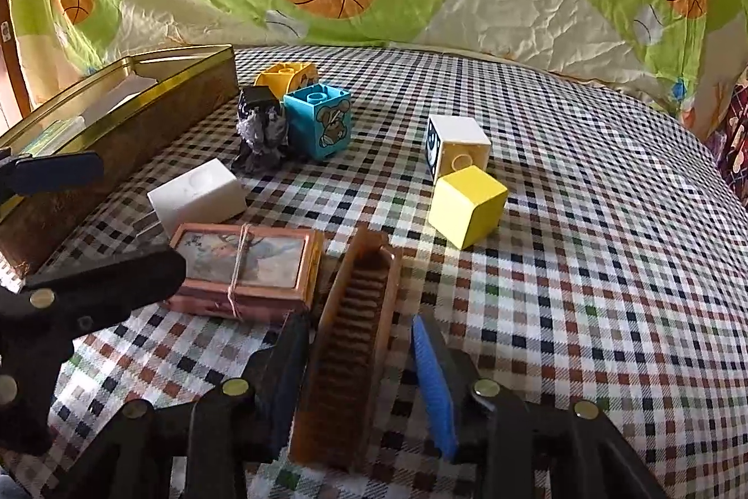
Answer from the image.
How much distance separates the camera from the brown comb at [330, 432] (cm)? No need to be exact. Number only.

9

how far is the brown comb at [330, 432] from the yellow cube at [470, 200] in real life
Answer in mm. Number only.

112

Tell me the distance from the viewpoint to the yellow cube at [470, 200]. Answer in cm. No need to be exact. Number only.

15

